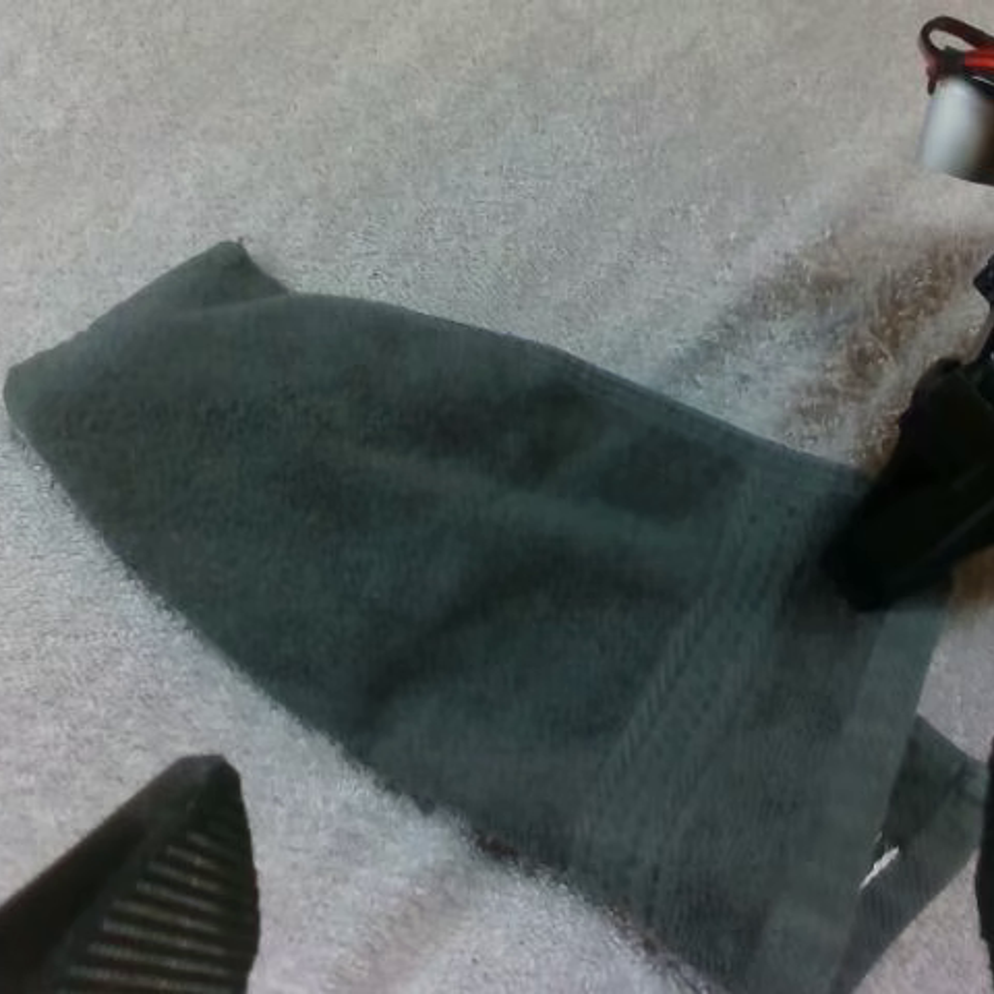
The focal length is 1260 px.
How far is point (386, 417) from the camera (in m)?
0.393
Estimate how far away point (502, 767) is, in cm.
35.0
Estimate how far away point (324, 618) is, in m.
0.368
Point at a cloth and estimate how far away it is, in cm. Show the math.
Position in the image: (508, 570)
Endpoints: (104, 319), (891, 790)
Span in the image = sqrt((891 - 104)^2 + (790 - 319)^2) = 917 px
Physical span ≈ 28.4 cm
Distance = focal length * physical span / span in the image = 1260 * 28.4 / 917 = 39.0 cm
